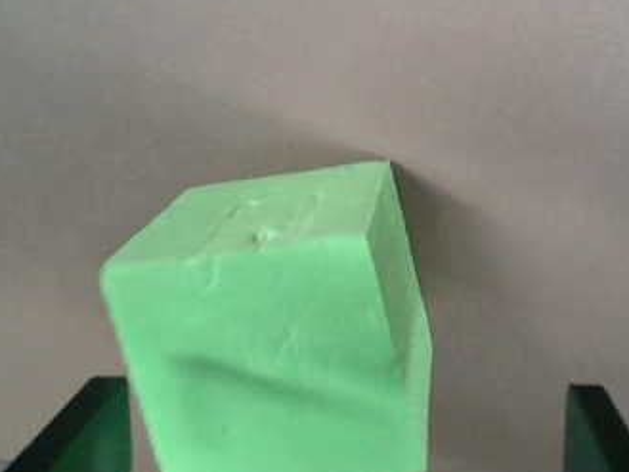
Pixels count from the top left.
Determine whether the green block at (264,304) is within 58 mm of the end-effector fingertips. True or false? True.
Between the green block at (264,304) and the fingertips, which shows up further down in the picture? The fingertips.
